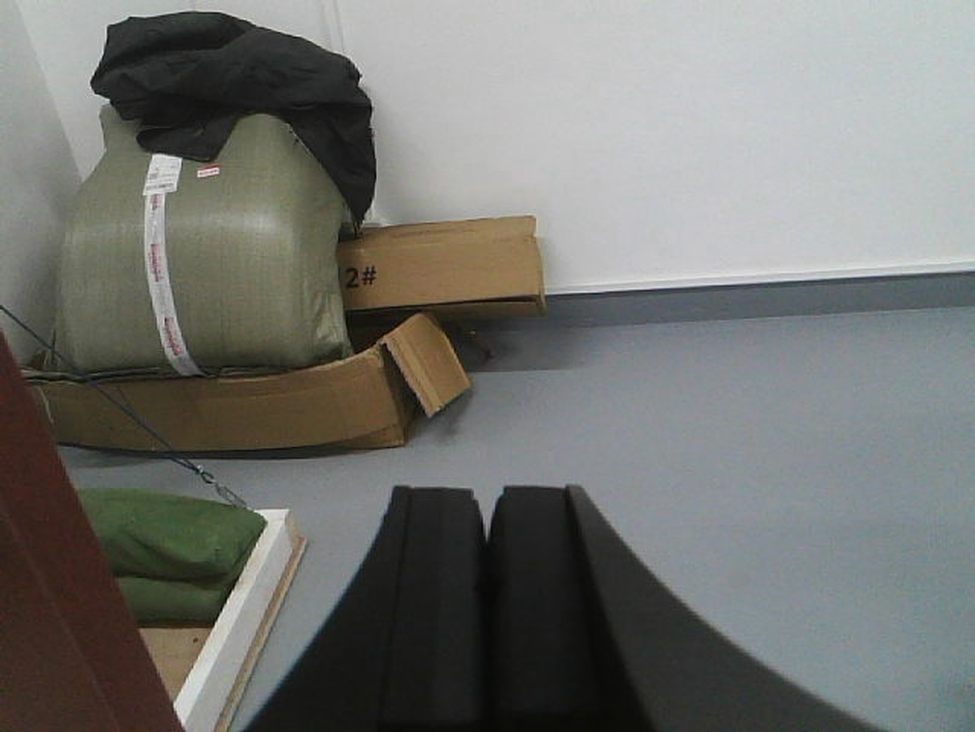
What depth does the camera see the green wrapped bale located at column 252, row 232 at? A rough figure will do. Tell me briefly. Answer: The green wrapped bale located at column 252, row 232 sits about 1.57 metres away.
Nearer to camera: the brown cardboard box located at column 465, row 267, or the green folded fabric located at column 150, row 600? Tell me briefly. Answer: Pretty sure it's the green folded fabric.
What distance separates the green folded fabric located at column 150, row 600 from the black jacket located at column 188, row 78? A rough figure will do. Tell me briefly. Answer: roughly 1.06 metres
